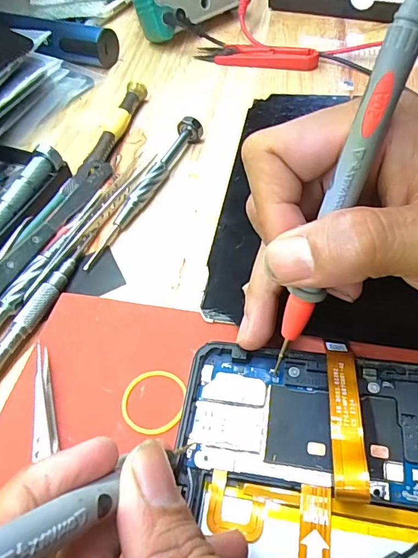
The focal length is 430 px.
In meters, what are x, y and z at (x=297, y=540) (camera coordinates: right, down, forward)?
(0.030, 0.088, 0.146)

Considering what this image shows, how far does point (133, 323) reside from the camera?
0.684 ft

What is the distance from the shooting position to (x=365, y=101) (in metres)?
0.125

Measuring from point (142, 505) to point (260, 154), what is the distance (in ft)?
0.361

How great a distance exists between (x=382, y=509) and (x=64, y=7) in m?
0.485

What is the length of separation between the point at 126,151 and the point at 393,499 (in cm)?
25.6

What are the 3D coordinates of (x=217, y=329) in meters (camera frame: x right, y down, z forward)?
(0.004, 0.023, 0.201)

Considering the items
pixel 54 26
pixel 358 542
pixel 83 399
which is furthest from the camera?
pixel 54 26

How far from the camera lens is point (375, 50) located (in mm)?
342

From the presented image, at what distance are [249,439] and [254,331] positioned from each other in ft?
0.137

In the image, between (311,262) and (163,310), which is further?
(163,310)

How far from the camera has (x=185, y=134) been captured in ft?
0.961

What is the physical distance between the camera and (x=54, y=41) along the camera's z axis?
1.211 feet

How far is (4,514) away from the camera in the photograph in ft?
0.312

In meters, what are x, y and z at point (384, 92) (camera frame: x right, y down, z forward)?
(0.049, -0.052, 0.121)

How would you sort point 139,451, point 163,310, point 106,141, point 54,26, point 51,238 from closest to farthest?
1. point 139,451
2. point 163,310
3. point 51,238
4. point 106,141
5. point 54,26

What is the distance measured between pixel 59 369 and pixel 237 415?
0.083 m

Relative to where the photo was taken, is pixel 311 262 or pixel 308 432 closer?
pixel 311 262

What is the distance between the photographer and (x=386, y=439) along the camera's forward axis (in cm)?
16.1

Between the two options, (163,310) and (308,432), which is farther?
(163,310)

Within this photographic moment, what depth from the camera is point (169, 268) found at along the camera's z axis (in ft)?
0.777

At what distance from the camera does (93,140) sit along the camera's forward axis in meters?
0.324

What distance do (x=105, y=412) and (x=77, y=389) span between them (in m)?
0.018
